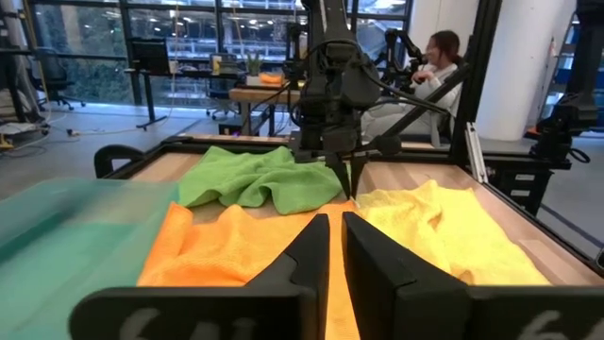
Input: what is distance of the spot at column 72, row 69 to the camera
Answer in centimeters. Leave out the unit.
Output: 418.1
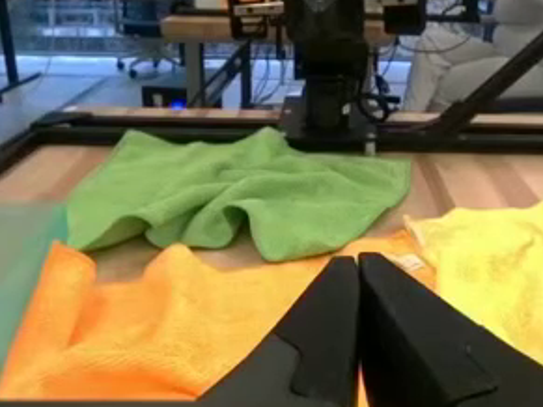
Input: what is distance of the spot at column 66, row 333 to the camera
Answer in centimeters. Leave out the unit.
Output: 38.1
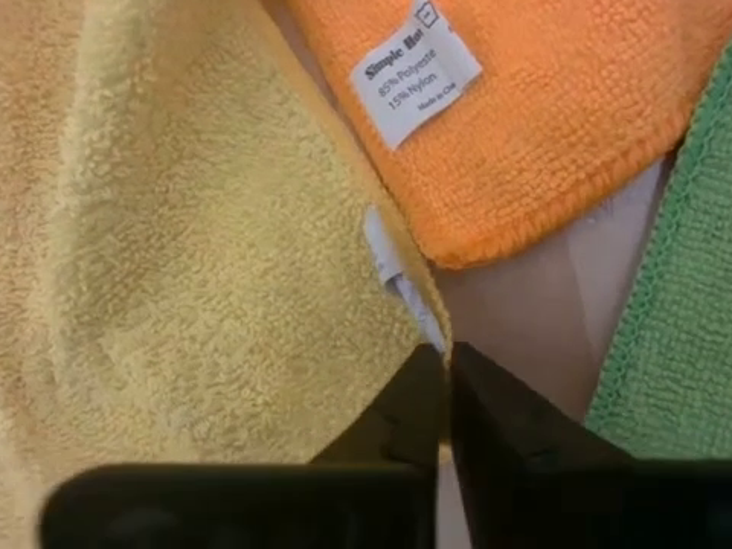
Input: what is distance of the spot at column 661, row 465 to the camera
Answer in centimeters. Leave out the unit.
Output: 3.6
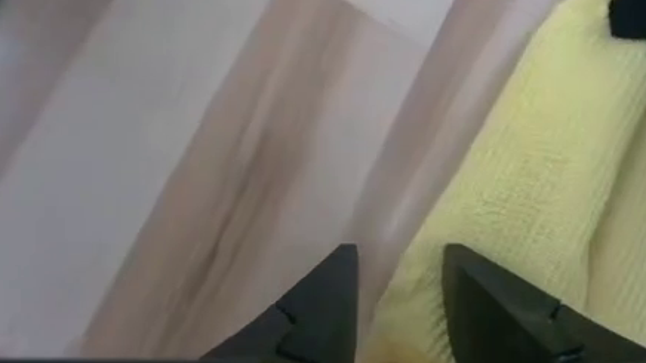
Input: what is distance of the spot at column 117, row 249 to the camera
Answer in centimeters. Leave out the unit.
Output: 11.5
